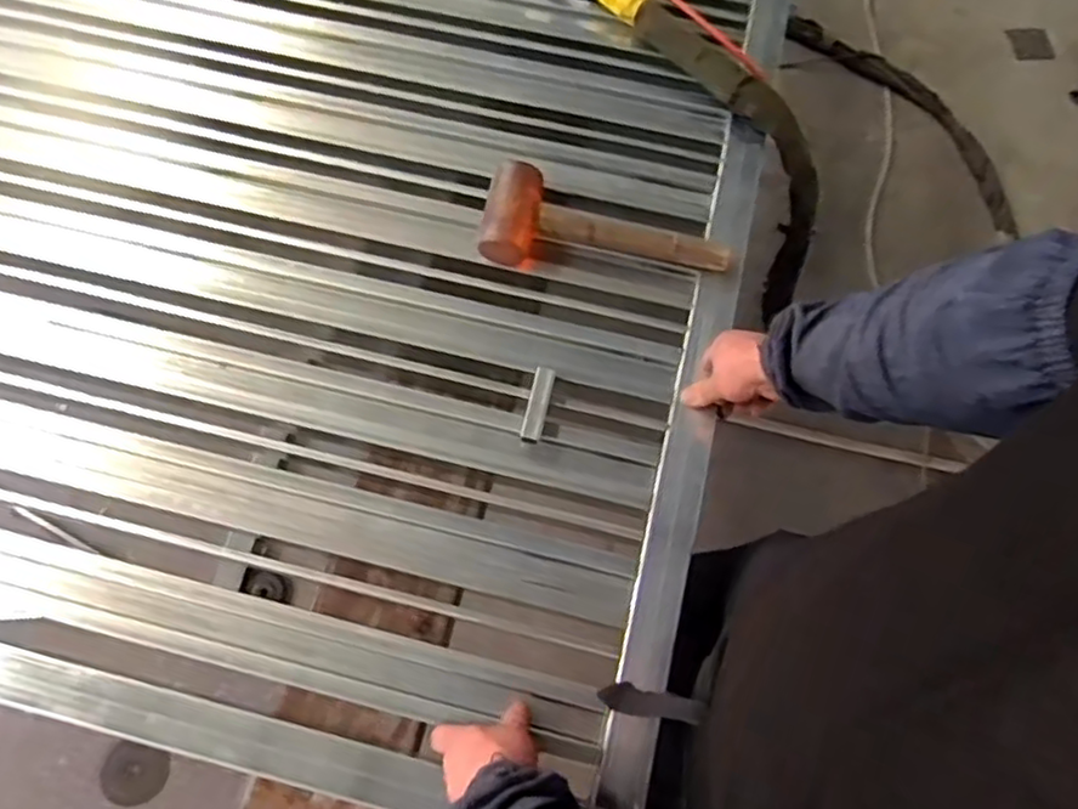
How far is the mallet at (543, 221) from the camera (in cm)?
90.0
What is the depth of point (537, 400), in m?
0.806
